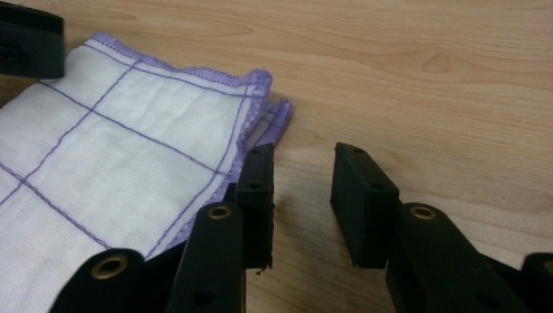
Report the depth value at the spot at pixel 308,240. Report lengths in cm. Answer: 10.4
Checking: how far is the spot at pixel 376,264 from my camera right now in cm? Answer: 7.5
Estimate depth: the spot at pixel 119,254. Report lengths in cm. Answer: 6.1
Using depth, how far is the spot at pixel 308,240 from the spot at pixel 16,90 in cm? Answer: 21.3
